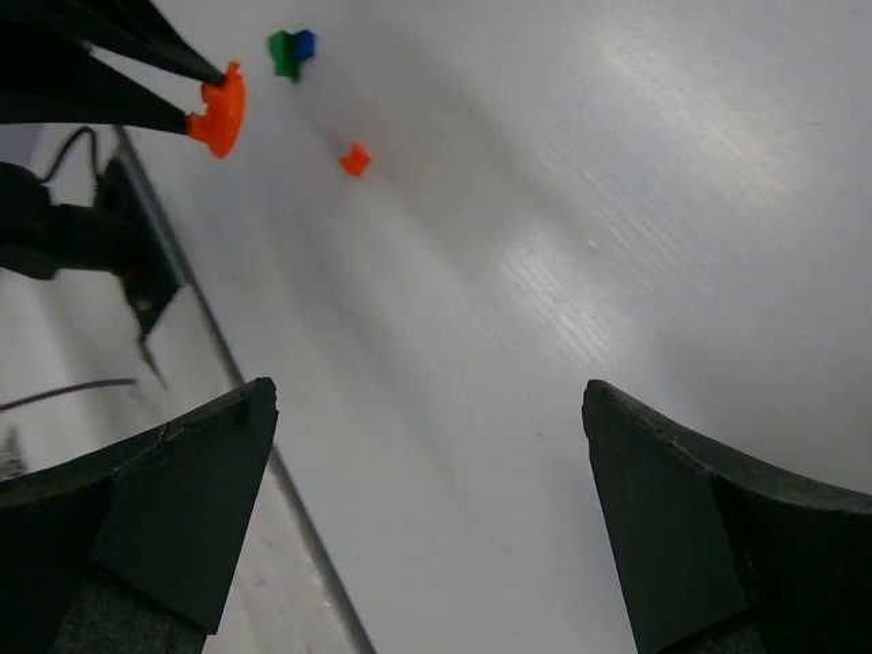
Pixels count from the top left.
Left or right of the gripper: the small blue brick @ (x=304, y=40)?
=> Going by the photo, left.
In this picture, how far from the camera is the small blue brick @ (x=304, y=40)? Measure in millimetres.
=> Around 378 millimetres.
